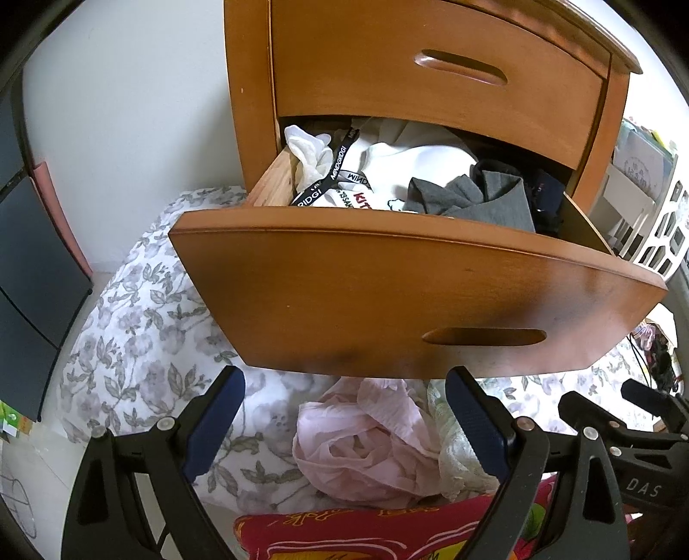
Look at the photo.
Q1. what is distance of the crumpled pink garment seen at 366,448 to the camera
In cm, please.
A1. 25.8 cm

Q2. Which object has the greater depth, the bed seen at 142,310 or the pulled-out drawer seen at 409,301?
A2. The bed

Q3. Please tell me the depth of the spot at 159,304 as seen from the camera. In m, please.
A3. 0.400 m

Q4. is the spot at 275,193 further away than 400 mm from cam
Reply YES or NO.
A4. NO

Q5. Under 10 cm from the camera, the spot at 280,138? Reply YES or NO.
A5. NO

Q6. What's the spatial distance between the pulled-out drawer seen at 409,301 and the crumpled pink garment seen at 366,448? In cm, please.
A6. 20.9 cm

